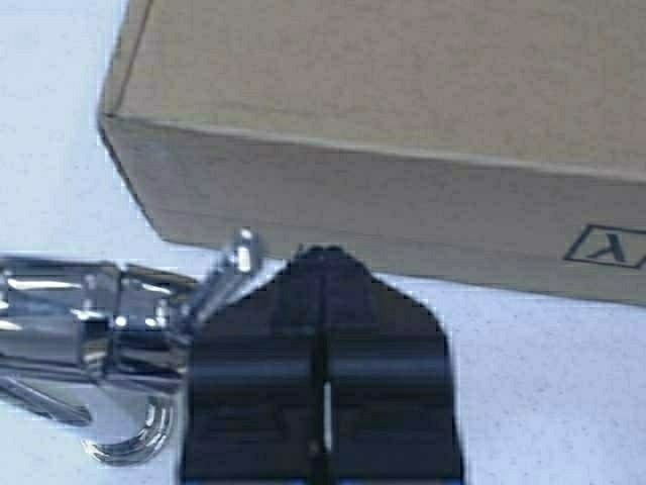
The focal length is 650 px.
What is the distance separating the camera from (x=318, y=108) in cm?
29.0

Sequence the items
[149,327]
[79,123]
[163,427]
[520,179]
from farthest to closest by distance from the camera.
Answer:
[79,123], [163,427], [520,179], [149,327]

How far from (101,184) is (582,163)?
0.958ft

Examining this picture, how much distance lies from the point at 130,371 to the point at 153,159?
14.9cm

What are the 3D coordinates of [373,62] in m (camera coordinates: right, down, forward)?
(0.011, -0.077, 0.303)

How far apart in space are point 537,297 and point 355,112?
177 millimetres

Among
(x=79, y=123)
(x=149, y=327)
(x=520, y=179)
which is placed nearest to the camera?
(x=149, y=327)

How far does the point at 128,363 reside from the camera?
18.1cm

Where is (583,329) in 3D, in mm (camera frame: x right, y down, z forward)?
(138, 61, 384)

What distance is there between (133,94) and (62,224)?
148 millimetres

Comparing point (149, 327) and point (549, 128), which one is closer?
point (149, 327)

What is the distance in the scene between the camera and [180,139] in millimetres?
291

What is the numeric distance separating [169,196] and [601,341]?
0.855ft

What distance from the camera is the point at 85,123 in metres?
0.432

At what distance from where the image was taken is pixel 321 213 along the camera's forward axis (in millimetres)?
335

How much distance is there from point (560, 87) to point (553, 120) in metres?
0.020

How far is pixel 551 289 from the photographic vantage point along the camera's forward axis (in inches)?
15.07

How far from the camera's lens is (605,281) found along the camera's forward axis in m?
0.364

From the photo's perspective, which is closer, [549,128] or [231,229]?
[549,128]

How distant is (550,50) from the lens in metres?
0.309

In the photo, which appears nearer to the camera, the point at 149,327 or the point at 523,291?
the point at 149,327

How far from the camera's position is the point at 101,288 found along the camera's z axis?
178mm

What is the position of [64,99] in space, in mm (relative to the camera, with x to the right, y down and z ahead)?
(-197, -87, 441)
